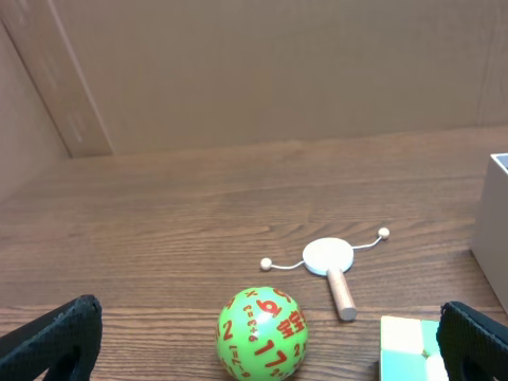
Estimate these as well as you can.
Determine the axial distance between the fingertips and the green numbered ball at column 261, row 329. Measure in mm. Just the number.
86
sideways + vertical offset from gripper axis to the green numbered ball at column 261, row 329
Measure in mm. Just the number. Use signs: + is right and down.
-6, 102
